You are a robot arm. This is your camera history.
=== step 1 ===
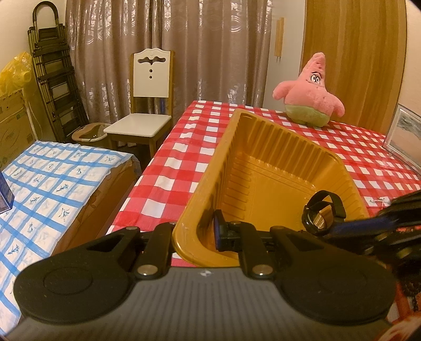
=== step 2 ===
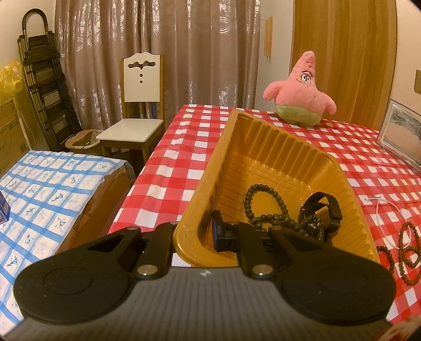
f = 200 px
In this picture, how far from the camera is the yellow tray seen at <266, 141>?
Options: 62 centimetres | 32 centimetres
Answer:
32 centimetres
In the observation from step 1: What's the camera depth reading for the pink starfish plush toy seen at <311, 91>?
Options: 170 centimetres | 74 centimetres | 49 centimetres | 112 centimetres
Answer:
49 centimetres
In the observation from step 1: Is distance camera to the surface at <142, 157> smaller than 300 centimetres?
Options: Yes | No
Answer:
Yes
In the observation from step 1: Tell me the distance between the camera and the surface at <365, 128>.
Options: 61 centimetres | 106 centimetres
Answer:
61 centimetres
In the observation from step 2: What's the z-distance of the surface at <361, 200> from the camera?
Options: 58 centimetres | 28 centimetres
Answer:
28 centimetres
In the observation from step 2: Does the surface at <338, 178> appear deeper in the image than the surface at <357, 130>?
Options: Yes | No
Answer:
No
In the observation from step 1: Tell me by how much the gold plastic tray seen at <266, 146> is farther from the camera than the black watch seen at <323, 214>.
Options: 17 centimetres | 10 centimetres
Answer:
10 centimetres
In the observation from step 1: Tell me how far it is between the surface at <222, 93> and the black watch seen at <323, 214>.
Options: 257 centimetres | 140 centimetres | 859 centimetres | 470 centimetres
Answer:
140 centimetres
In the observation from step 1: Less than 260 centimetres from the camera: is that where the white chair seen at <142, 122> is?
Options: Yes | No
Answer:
Yes
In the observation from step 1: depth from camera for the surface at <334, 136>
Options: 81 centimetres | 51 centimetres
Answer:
51 centimetres
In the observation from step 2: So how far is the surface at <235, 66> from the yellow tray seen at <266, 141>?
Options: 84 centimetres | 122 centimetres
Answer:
122 centimetres
